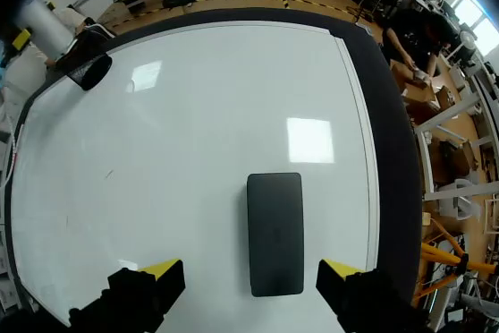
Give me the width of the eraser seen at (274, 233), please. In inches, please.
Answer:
~1.8 inches.
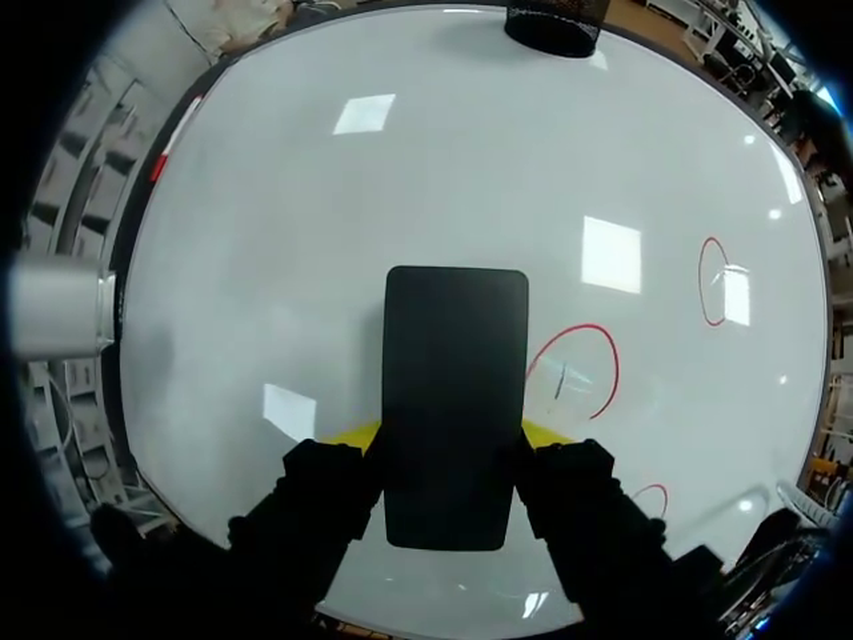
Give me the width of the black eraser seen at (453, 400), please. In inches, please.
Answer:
~1.9 inches.
